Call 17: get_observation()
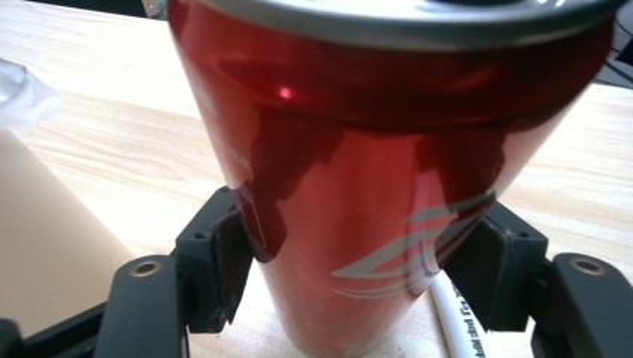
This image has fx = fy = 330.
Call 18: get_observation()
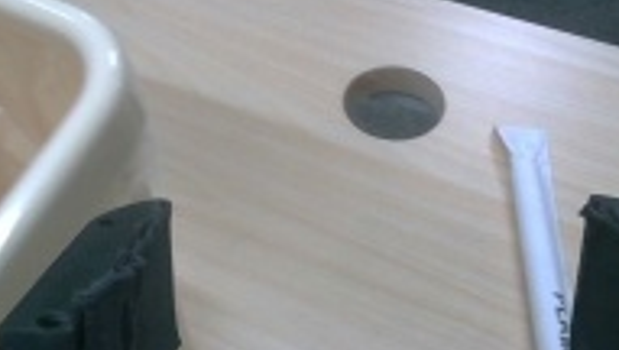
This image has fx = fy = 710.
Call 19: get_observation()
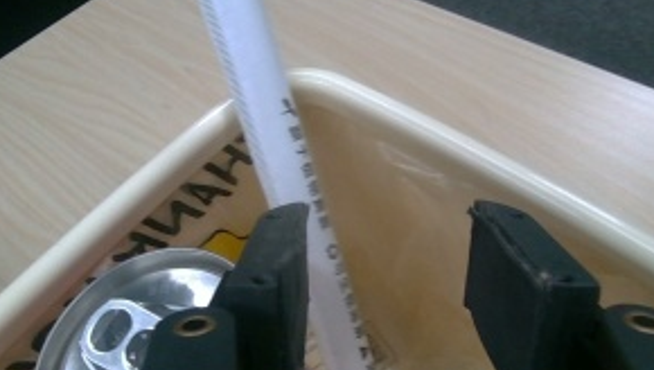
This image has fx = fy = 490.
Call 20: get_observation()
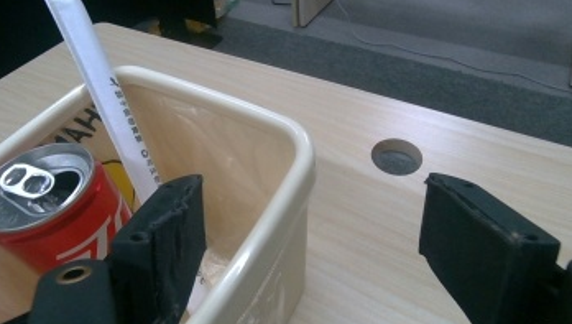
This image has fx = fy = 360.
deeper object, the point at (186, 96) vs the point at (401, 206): The point at (401, 206)
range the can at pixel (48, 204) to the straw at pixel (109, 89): 0.081 m
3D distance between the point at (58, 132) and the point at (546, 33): 1.944 m
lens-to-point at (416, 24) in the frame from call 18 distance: 0.381 m
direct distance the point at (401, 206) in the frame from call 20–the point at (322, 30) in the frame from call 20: 1.542 m
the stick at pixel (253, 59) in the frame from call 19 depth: 0.141 m
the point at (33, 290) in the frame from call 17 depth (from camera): 0.088 m
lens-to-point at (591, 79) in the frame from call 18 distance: 0.354 m
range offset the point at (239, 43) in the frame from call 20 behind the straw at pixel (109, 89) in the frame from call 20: 1.469 m
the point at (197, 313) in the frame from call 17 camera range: 0.073 m
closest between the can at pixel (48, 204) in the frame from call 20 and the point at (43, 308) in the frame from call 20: The point at (43, 308) in the frame from call 20
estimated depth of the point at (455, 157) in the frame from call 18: 0.326 m
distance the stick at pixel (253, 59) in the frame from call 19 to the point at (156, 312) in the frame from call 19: 0.073 m
